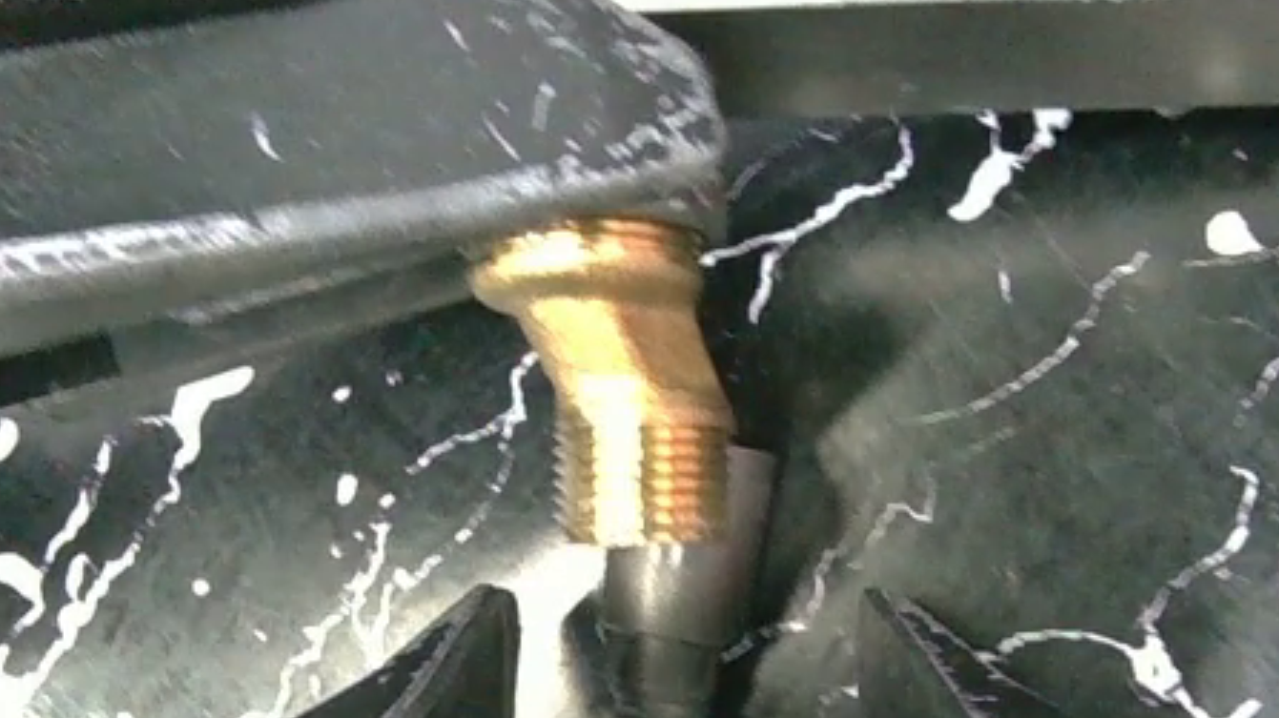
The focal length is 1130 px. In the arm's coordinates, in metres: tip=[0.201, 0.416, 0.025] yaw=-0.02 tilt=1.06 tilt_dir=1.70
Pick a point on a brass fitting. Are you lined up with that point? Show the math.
Brass fitting: at (602, 290)
Spot straight below the gripper: (679, 618)
Error right in the picture ≈ 0.004 m
Error up in the picture ≈ 0.031 m
Picture right, in the arm's axes = (cos(yaw), sin(yaw)) = (cos(-0.02), sin(-0.02)) = (1.000, -0.020)
Picture up, in the arm's axes = (-sin(yaw), cos(yaw)) = (0.020, 1.000)
Move = error right × picture right + error up × picture up = 0.004 × (1.000, -0.020) + 0.031 × (0.020, 1.000) = (0.005, 0.031) m
Target = tip + move = (0.201, 0.416) + (0.005, 0.031) = (0.206, 0.447) m
Distance to move = √(0.005² + 0.031²) = 0.031 m
Lined up (within 0.02 m)? 0.031 ≥ 0.02, so no
